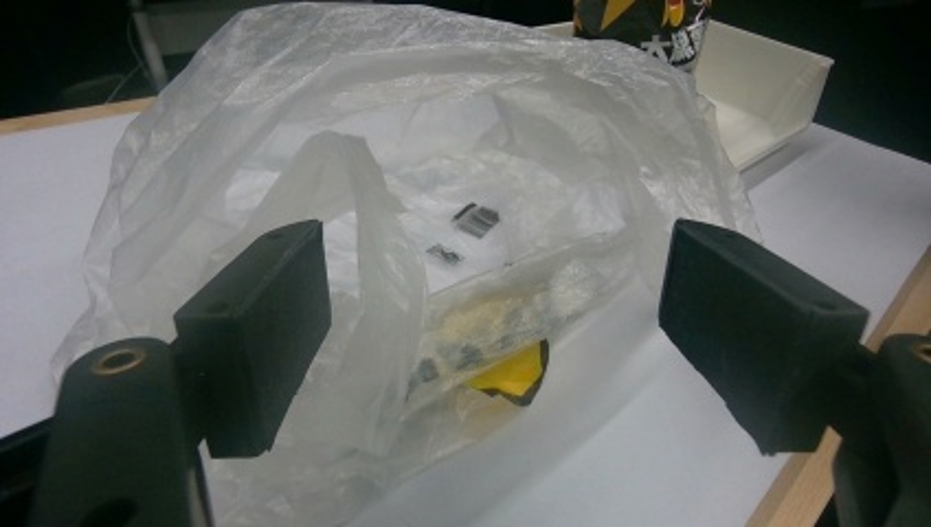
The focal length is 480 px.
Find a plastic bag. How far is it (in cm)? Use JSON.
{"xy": [341, 91], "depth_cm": 19.3}
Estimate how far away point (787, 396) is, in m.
0.075
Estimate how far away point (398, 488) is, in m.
0.205
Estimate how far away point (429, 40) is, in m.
0.211
